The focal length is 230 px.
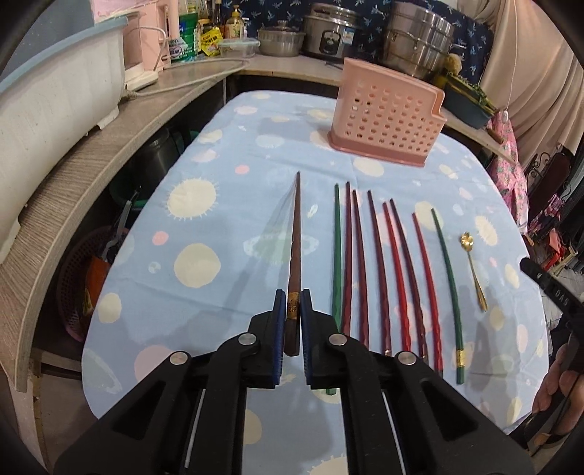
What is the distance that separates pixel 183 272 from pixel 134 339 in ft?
0.274

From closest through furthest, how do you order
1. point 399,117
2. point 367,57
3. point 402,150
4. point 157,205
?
point 157,205 < point 399,117 < point 402,150 < point 367,57

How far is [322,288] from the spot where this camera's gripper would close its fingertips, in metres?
0.078

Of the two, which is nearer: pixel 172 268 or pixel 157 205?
pixel 172 268

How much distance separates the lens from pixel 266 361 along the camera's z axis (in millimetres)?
69

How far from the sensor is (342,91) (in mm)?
270

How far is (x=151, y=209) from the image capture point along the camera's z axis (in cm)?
23.2

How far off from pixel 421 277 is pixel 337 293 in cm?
10.5

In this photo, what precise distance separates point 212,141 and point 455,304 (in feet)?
1.338

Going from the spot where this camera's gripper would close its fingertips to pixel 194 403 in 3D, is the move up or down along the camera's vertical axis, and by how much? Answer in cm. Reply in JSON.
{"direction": "down", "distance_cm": 2.1}

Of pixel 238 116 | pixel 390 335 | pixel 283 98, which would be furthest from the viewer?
pixel 283 98

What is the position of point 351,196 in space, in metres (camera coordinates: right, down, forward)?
(0.074, -0.051, 0.276)

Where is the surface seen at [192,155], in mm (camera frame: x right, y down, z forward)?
(-148, -120, 294)

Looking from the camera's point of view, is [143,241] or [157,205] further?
[157,205]

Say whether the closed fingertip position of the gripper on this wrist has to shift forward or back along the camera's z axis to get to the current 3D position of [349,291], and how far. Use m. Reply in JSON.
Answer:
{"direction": "forward", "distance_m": 0.070}

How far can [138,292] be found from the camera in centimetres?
17.5

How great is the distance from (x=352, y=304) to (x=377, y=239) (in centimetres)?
8.3

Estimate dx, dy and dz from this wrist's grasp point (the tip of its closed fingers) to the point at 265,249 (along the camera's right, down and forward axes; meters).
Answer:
(-0.027, -0.023, 0.089)

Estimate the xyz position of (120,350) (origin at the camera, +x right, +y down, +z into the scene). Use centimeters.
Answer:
(-15.7, 10.3, 13.9)

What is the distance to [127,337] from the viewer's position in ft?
0.487

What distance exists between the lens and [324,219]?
249mm

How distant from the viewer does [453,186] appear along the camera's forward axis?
0.330 metres

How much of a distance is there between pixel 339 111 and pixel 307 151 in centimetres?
8.0

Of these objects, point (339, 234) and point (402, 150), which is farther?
point (402, 150)

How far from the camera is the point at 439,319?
19.1 cm

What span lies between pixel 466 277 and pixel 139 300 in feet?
1.224

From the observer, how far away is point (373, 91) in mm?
248
